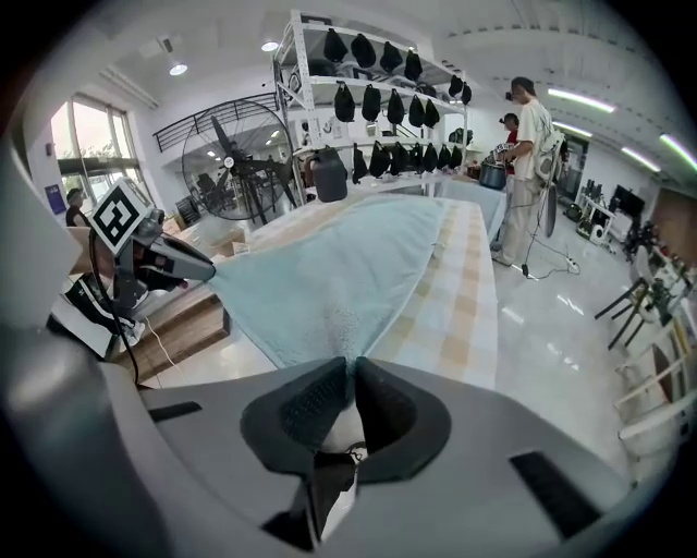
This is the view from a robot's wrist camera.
What's the range from the camera to the big floor fan at x=235, y=154? Give it in inches. Just the number. 30.1
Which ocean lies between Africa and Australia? The Indian Ocean lies between Africa and Australia.
Pixel x=377, y=313 closer than 20 inches to the lens? (yes/no) Yes.
Estimate the camera's range to pixel x=375, y=142. Give it in inches. Just the number. 39.8
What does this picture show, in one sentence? A fisheye view from a gripper shows its jaws at the edge of a light blue cloth spread on a table, with a second gripper at the other side, in a bright workshop-like room.
Let me know the depth of pixel x=389, y=354. Give it in inches. Just the number. 6.5
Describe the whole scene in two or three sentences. A gripper's dark jaws are in the foreground at a light blue cloth lying over a checkered tablecloth, and another gripper with a black-and-white square marker reaches in from the left. Behind the table are a large black fan and a white shelving unit lined with rows of black objects. People stand in the background of the bright room, which has a shiny pale floor, windows on the left and chairs on the right.
